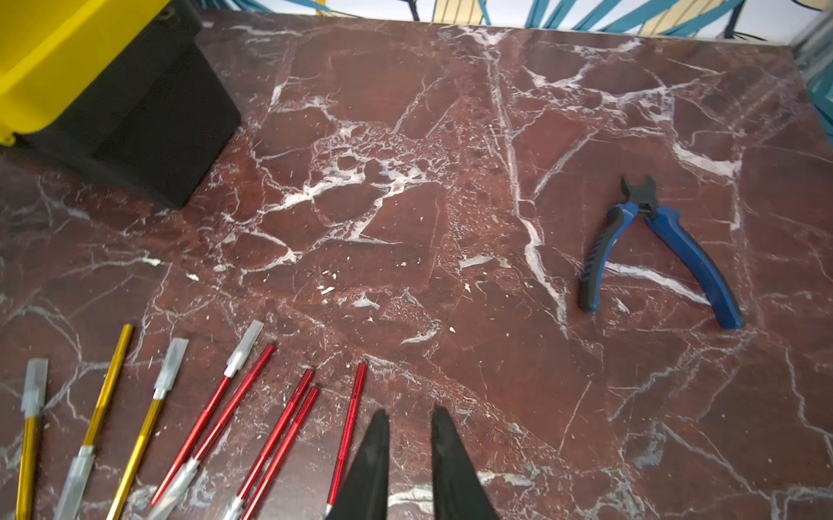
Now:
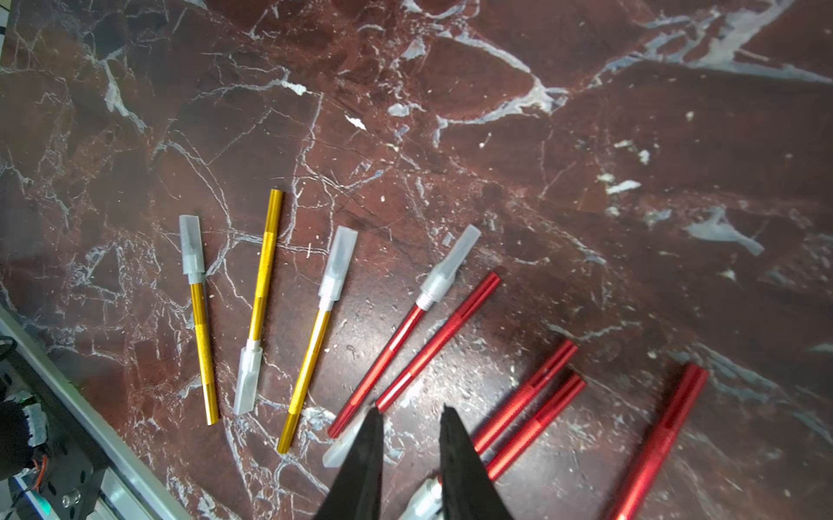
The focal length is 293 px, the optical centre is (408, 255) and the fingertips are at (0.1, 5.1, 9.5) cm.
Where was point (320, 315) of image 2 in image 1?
[153, 404]
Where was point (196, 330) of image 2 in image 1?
[21, 463]
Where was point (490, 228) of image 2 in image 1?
[270, 321]
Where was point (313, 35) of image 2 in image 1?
[168, 233]
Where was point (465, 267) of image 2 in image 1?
[256, 346]
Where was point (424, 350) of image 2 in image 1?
[229, 405]
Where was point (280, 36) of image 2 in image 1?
[145, 234]
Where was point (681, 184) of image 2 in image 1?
[349, 285]
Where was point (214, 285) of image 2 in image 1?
[52, 415]
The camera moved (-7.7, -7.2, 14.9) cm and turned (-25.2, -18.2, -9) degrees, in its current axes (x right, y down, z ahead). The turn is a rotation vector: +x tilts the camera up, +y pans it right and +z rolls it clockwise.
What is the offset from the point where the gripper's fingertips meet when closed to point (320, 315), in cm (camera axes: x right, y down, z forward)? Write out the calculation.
In image 1: (153, 404)
Lens distortion: small, but non-square pixels can throw off triangulation
Estimated depth ≈ 17.5 cm
Right of the camera ≈ -5.3 cm
Down from the camera ≈ 3.3 cm
From the fingertips = (right, down, depth) - fingertips = (-5.3, 3.3, 17.5) - (0.1, 5.1, 9.5) = (-5.4, -1.8, 8.0) cm
Is that point where the fingertips would close? no
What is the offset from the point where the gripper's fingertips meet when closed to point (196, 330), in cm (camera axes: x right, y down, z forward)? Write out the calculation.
In image 1: (21, 463)
Lens distortion: small, but non-square pixels can throw off triangulation
Estimated depth ≈ 21.2 cm
Right of the camera ≈ -15.4 cm
Down from the camera ≈ 5.1 cm
From the fingertips = (right, down, depth) - fingertips = (-15.4, 5.1, 21.2) - (0.1, 5.1, 9.5) = (-15.5, 0.0, 11.7) cm
Is that point where the fingertips would close? no
